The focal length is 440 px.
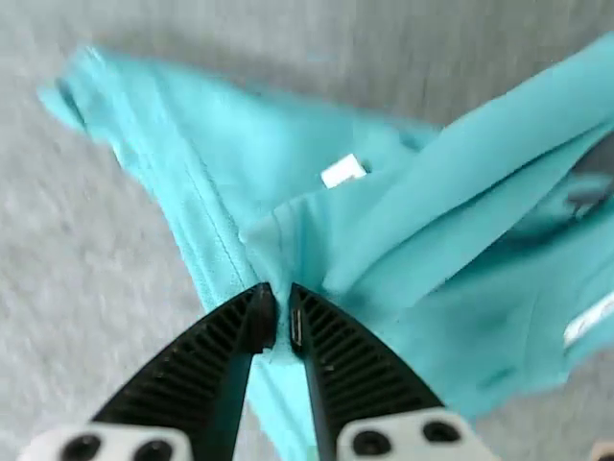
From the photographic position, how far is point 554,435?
0.843 ft

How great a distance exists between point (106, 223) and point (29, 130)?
0.052m

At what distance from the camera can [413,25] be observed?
0.594ft

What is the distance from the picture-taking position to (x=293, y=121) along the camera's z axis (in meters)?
0.179

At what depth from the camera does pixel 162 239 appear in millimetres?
214

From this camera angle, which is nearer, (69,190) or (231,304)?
(231,304)

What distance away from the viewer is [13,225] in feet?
0.697

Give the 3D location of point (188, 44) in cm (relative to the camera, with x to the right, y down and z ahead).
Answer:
(-4.5, -7.6, 18.5)

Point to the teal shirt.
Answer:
(451, 240)

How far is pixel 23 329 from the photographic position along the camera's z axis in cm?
23.5

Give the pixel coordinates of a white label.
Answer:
(344,172)

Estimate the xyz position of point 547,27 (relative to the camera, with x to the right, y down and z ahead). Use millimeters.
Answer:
(103, -82, 180)

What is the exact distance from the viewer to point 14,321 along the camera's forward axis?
0.233m

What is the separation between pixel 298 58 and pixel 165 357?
0.138 metres

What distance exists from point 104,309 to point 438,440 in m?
0.199

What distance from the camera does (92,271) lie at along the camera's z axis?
0.221 metres

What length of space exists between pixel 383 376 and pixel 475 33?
154 millimetres

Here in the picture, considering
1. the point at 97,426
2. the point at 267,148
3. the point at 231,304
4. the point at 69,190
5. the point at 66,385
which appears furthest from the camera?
the point at 66,385

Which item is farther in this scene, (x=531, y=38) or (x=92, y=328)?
(x=92, y=328)
